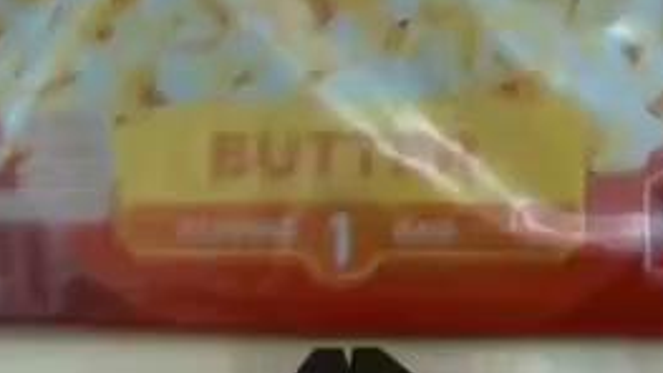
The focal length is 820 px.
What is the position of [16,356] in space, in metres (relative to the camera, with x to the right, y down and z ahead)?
(-0.047, 0.025, 0.117)

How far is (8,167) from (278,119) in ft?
0.14

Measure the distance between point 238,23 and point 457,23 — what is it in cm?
3.0

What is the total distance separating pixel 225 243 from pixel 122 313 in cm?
1.9

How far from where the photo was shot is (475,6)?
0.378ft

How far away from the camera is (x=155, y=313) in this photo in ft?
0.38

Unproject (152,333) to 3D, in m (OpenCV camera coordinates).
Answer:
(-0.026, 0.022, 0.117)

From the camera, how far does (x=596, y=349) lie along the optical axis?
0.11 meters

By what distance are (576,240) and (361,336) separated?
0.103ft

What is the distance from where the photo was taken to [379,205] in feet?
0.37

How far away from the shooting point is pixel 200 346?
0.379 ft

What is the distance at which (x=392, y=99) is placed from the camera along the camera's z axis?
0.11 m

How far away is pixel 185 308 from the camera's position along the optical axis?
4.49 inches

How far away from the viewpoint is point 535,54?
4.51 inches

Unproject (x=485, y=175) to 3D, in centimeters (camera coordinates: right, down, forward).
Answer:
(2.0, -0.1, 11.2)

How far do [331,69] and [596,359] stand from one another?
54mm

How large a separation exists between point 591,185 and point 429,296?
0.085ft

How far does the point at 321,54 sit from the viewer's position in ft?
0.38
